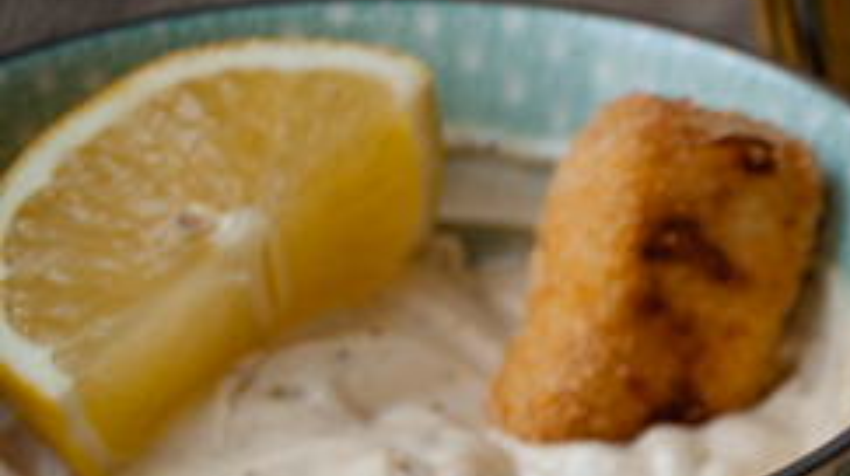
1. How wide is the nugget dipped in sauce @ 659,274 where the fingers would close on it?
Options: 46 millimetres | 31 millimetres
31 millimetres
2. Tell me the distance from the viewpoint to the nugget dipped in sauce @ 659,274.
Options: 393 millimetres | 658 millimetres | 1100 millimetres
393 millimetres
